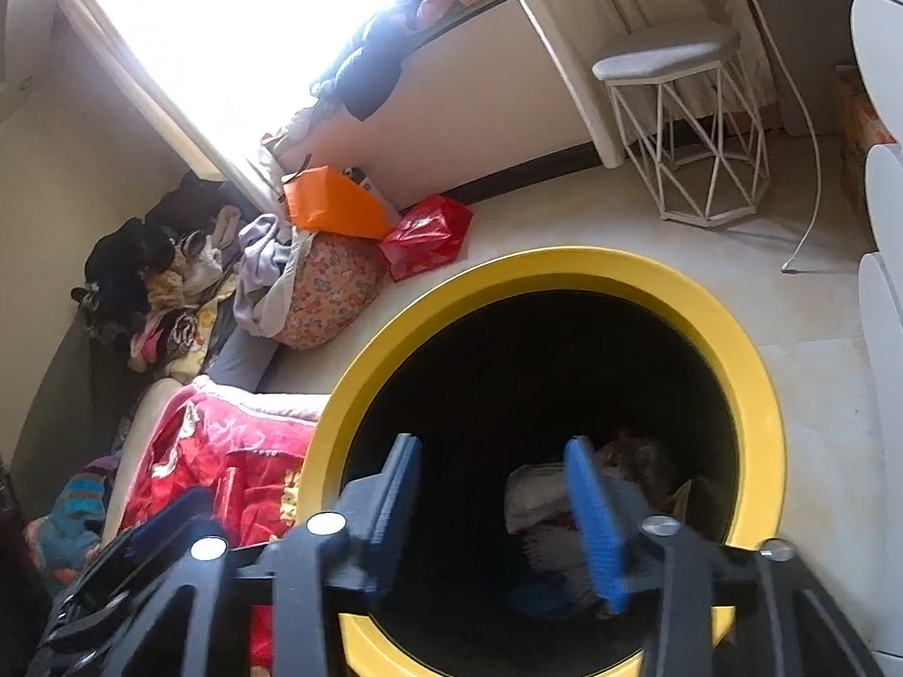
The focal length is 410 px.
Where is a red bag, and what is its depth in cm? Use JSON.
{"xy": [427, 238], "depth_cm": 139.6}
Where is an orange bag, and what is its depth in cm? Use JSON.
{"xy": [323, 198], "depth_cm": 133.4}
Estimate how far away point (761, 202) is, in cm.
80.7
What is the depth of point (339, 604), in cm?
6.2
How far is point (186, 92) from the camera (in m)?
1.140
